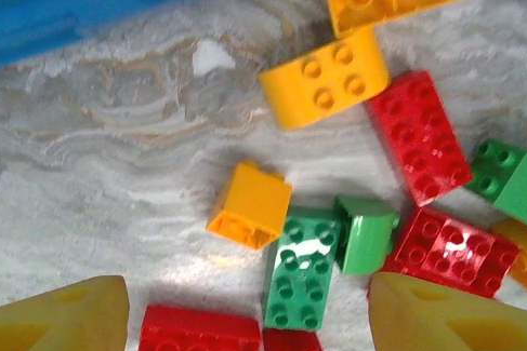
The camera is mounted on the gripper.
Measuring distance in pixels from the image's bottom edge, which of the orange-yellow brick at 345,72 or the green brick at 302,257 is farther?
the orange-yellow brick
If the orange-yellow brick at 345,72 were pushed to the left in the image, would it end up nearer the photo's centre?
yes
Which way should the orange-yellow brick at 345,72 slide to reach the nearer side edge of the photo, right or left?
right
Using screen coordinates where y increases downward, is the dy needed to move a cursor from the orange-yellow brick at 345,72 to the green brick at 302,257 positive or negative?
positive
